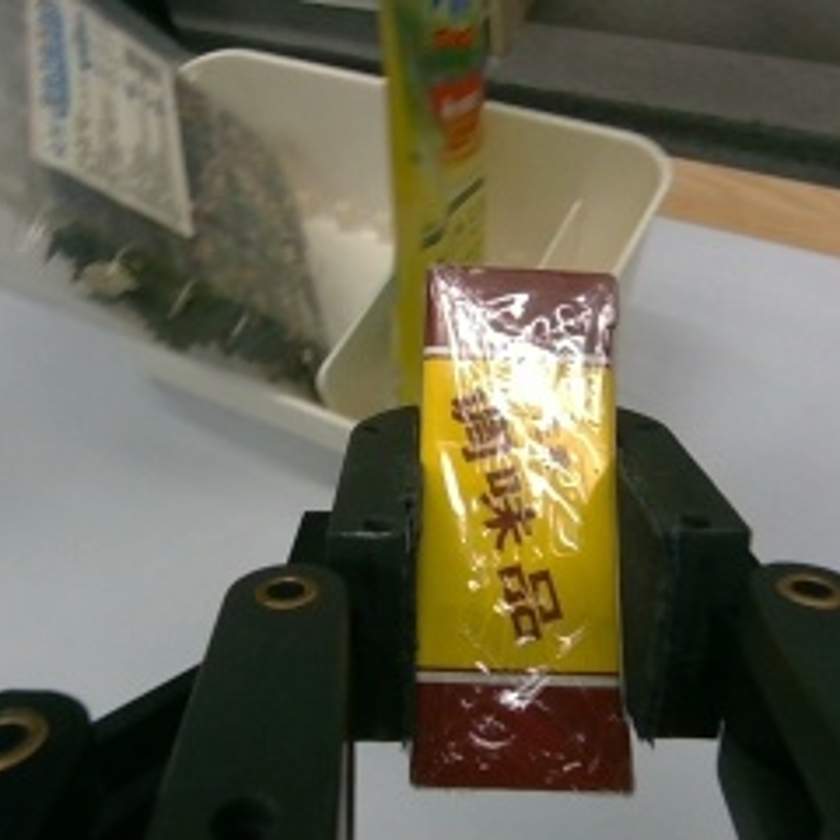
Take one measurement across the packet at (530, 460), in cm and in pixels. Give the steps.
Real size ≈ 6.5 cm
Opposite edges: (521, 785), (536, 270)
Size in the image = √((536 − 521)² + (785 − 270)²) = 515 px
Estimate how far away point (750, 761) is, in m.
0.072
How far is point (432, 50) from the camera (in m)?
0.229
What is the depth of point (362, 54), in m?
1.546
